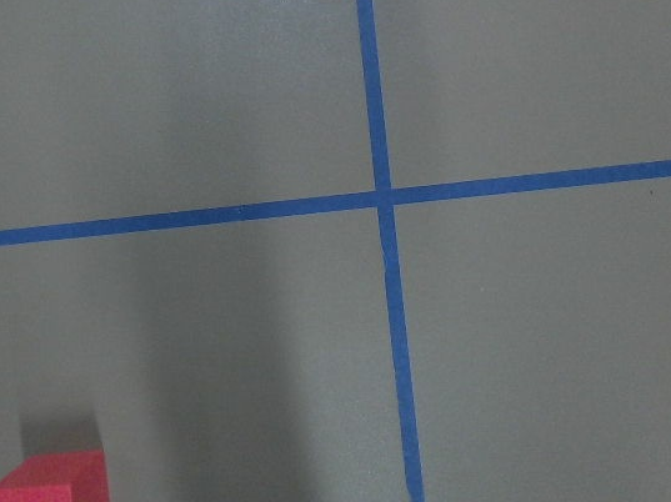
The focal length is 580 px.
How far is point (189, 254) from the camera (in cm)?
37.5
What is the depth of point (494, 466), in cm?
35.9
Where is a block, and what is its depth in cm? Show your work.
Pixel: (71, 476)
Edge pixels: (8, 475), (105, 475)
Size in the image = 105 − 8 = 97 px
Real size ≈ 5.7 cm
Depth = focal length × real size ÷ size in the image = 580 × 5.7 ÷ 97 = 34.1 cm
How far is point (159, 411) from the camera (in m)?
0.374
